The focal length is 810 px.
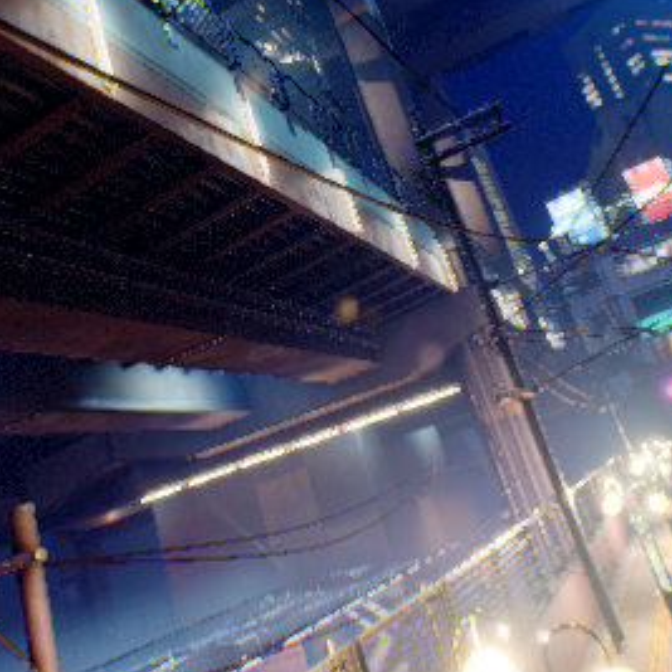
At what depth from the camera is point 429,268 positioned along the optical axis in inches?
1055

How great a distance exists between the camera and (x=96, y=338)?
16.5 m

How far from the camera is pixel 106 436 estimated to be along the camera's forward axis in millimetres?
34172

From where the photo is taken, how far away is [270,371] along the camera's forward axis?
2538cm

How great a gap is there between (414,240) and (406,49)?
66.9ft

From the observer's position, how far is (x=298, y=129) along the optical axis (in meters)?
18.6

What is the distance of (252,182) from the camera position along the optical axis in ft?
49.4

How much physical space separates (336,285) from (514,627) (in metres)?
14.6

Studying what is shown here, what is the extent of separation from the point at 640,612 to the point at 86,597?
42.5 metres

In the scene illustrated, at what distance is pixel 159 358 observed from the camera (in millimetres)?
19708

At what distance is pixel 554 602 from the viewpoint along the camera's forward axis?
13.6 metres

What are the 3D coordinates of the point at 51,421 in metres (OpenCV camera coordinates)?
(-7.98, 2.21, 22.82)

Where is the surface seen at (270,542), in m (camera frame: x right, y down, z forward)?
(-3.37, 9.86, 42.10)

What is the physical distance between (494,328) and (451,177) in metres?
31.1

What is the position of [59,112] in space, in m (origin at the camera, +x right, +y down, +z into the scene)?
(-3.88, -3.17, 10.76)

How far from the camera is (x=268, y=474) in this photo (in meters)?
42.4

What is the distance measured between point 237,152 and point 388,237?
920 cm

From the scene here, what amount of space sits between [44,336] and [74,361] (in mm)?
7550
